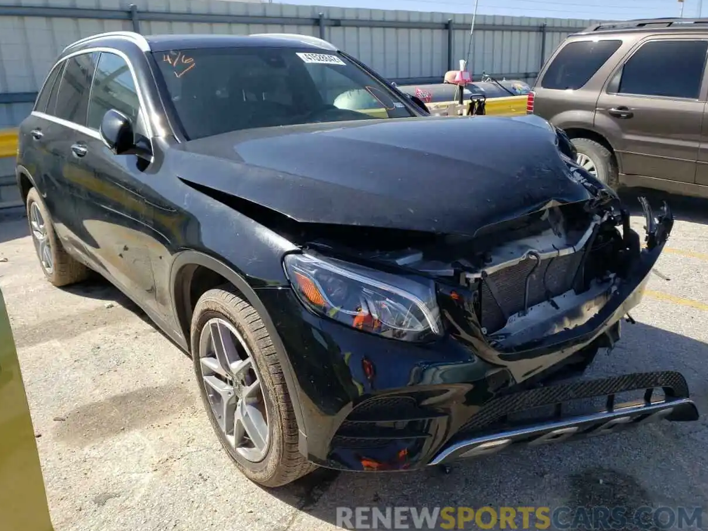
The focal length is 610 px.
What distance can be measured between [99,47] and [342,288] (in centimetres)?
287

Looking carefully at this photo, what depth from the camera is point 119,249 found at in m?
3.35

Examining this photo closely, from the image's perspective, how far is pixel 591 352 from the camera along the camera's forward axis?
2.65m

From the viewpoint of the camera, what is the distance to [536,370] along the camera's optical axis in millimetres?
2236

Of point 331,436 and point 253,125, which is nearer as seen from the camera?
point 331,436

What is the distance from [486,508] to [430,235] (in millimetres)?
1175

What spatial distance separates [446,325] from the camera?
2.02 metres

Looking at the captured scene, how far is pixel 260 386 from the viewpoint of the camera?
239 centimetres

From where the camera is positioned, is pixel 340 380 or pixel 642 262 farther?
pixel 642 262

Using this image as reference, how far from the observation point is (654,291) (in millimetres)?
4620

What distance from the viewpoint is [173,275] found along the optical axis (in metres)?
2.78

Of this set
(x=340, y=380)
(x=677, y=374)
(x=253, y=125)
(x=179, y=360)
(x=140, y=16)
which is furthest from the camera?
(x=140, y=16)

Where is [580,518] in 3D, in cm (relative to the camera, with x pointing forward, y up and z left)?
(240, -99, -89)

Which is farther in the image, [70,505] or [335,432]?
[70,505]

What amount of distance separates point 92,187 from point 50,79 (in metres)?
1.78

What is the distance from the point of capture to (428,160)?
248cm

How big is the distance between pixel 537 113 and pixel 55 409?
20.3 feet

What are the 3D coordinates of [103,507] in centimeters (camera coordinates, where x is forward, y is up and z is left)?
(256, -102, 106)

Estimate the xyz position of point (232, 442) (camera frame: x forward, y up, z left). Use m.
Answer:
(2.67, -0.78, 0.53)

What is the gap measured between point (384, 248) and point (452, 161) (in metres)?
0.57

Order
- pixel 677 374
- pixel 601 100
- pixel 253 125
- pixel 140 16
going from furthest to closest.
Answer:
pixel 140 16 → pixel 601 100 → pixel 253 125 → pixel 677 374

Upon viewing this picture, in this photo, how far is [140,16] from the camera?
9977 mm

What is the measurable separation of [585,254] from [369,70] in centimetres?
223
